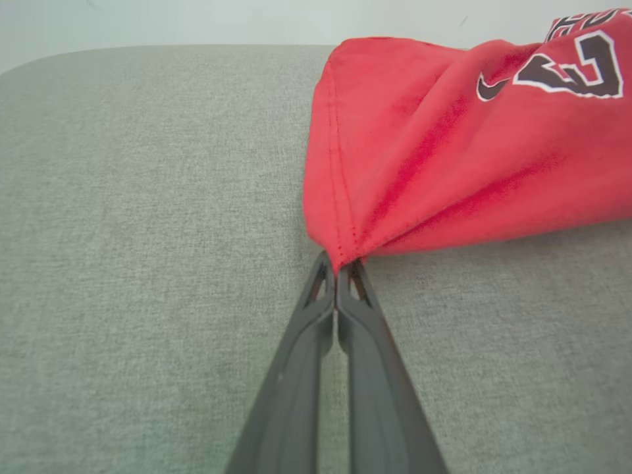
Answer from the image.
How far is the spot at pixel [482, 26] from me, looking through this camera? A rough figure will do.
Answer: 508 mm.
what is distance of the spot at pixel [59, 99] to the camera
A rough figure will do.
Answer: 245 mm.
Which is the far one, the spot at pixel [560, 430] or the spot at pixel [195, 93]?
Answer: The spot at pixel [195, 93].
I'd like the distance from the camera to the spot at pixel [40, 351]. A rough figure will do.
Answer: 118 mm.
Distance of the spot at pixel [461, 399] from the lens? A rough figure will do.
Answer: 110 mm.
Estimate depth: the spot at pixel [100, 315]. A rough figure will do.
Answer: 127 mm.
